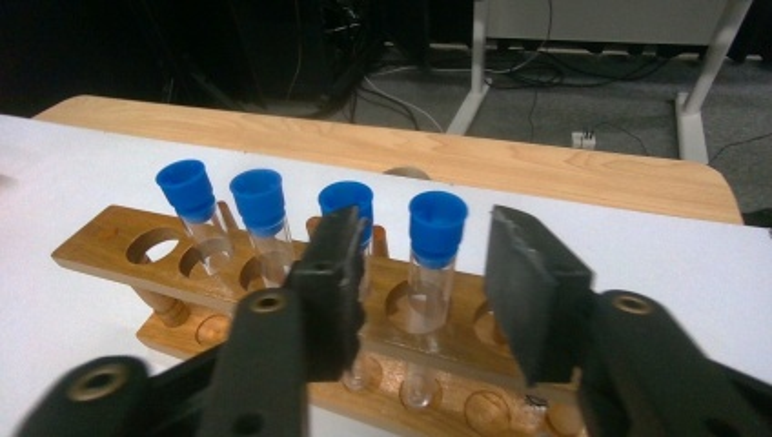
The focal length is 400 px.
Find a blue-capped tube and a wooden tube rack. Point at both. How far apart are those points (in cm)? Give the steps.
Blue-capped tube: pixel (182, 182), depth: about 13.4 cm
Wooden tube rack: pixel (481, 406), depth: about 17.5 cm
Gap in the image plane: about 14.7 cm
Depth gap = 17.5 - 13.4 = 4.1 cm
Total distance = sqrt(gap in the image plane^2 + depth gap^2) = sqrt(14.7^2 + 4.1^2) = 15.3 cm
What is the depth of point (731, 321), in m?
0.204
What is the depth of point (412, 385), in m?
0.183
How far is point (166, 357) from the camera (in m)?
0.227
